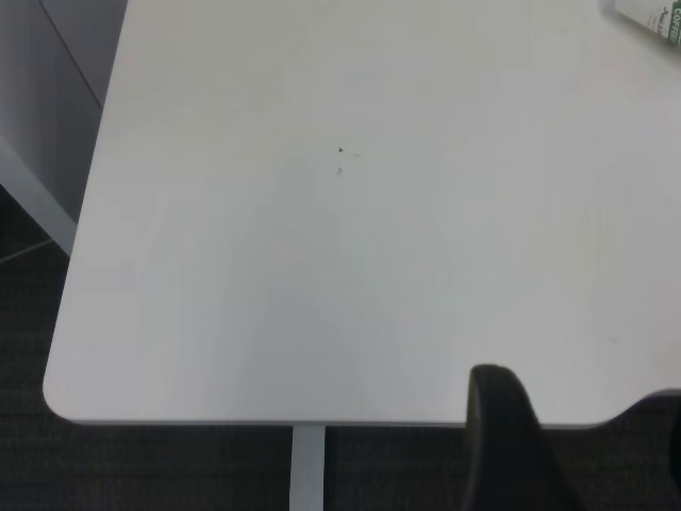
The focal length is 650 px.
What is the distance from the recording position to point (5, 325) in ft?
4.928

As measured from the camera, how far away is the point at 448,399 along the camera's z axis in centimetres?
47.3

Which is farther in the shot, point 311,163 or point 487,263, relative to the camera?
point 311,163

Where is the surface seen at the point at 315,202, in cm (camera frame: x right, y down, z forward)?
(-2.7, -5.1, 55.1)

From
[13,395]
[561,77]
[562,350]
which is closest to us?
[562,350]

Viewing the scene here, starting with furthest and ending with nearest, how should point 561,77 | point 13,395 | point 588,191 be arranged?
1. point 13,395
2. point 561,77
3. point 588,191

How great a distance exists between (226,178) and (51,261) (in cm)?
117.5

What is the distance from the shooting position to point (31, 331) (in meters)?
1.494

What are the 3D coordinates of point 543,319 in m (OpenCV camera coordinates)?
(0.148, 0.043, 0.495)

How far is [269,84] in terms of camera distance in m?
0.608

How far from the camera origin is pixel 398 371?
19.07 inches

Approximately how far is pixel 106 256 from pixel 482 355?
312 mm

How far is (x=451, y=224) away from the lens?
1.757 ft

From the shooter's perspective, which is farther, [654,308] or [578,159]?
[578,159]

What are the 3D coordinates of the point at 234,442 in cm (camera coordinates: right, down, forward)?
(-23.7, 37.6, 137.3)

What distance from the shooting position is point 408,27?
630 mm

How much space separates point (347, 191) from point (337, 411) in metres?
0.188

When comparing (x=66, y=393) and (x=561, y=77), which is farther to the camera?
(x=561, y=77)

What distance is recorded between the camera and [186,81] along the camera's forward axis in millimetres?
615

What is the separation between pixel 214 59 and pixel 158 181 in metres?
0.141

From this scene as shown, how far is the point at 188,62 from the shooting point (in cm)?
62.5

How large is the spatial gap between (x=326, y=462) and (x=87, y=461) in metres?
0.491

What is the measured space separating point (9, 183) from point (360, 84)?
50.0 centimetres
